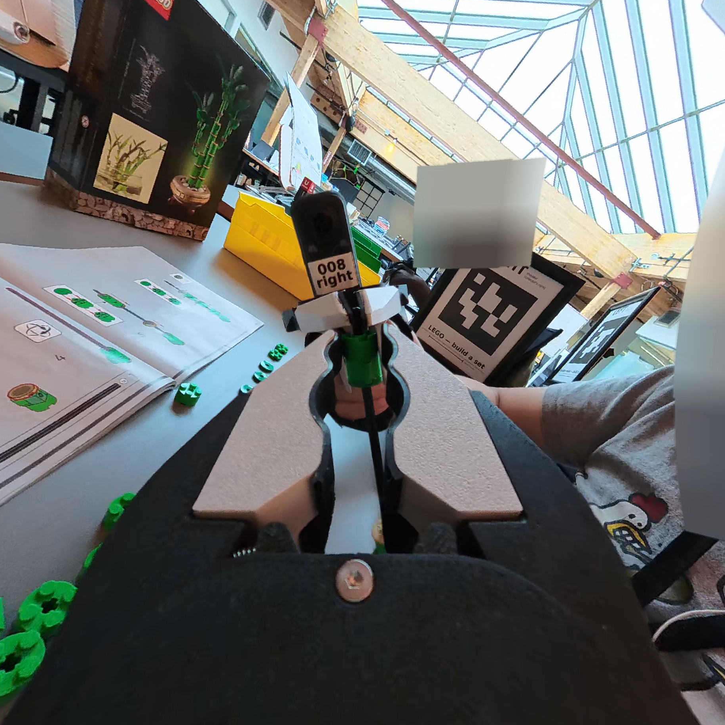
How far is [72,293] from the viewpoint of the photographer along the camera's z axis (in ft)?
0.842

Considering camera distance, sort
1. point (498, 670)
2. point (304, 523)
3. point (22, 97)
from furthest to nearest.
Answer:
point (22, 97) → point (304, 523) → point (498, 670)

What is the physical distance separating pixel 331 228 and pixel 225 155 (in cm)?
34.3

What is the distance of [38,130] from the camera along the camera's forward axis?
6.030 ft

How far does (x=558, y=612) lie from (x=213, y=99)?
571 mm

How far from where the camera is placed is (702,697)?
0.613 feet

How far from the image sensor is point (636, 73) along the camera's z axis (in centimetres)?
470.9

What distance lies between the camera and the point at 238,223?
56.1 cm

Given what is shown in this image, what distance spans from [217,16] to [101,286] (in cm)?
734.1

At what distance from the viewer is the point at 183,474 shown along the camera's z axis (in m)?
0.072

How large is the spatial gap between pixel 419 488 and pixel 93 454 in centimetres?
19.3

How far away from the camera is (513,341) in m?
0.683

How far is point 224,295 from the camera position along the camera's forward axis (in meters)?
0.433

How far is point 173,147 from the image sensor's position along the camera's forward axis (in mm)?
411

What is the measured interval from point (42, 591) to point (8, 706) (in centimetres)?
3.0

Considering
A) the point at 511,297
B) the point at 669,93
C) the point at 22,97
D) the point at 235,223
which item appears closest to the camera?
the point at 235,223

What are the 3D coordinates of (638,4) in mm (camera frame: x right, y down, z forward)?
(3645, -4719, 4106)

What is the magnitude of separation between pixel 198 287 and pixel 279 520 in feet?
1.341

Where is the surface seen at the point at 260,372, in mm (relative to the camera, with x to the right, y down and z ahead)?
(-104, 10, 327)

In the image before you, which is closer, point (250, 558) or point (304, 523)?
point (250, 558)

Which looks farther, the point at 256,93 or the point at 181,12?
the point at 256,93

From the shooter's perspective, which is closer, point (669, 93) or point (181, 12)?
point (181, 12)

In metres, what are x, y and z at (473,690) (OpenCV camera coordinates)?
(0.014, 0.041, 0.040)
